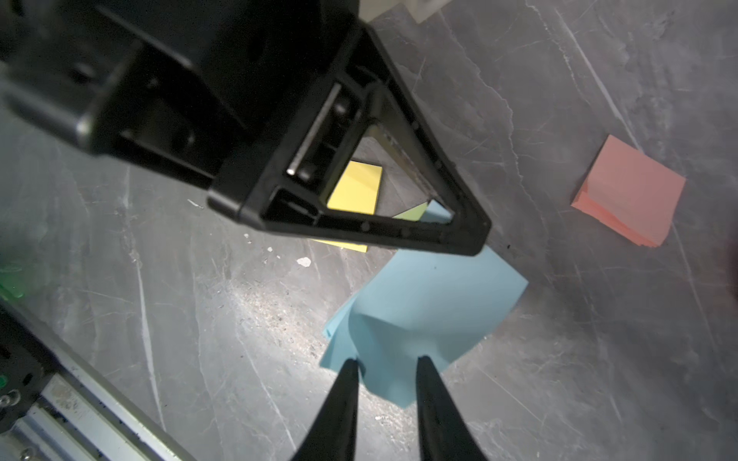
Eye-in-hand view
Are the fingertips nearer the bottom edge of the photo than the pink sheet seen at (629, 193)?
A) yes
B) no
A)

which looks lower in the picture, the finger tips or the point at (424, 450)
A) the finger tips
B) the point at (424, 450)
B)

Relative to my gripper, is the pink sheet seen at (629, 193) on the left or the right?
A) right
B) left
A)

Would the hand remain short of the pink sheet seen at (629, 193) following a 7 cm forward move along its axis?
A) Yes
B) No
A)

